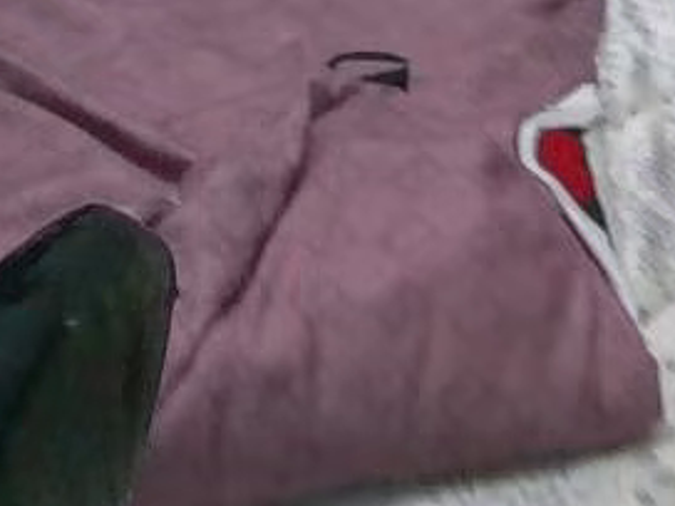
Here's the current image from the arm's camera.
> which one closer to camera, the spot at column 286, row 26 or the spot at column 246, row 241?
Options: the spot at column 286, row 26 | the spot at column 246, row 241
the spot at column 246, row 241
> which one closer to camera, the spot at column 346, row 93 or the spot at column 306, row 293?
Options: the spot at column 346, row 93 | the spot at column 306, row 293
the spot at column 306, row 293
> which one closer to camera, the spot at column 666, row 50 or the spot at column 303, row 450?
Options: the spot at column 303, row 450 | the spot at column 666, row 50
the spot at column 303, row 450
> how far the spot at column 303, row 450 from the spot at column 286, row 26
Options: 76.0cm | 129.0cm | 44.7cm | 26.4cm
26.4cm
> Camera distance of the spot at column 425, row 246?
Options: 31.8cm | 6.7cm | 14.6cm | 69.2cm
31.8cm
